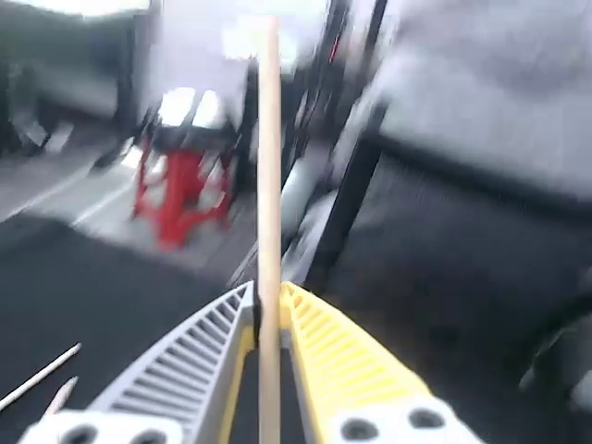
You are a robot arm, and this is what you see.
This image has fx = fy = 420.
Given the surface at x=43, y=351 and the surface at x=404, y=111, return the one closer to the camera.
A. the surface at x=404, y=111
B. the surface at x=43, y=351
B
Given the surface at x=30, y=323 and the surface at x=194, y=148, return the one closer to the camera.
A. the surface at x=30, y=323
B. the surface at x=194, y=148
A
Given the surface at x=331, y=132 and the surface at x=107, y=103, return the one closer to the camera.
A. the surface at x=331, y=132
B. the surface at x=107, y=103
A
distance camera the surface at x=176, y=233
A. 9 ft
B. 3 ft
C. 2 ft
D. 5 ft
D
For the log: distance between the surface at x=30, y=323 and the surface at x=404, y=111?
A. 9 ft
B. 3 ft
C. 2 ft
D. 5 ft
C
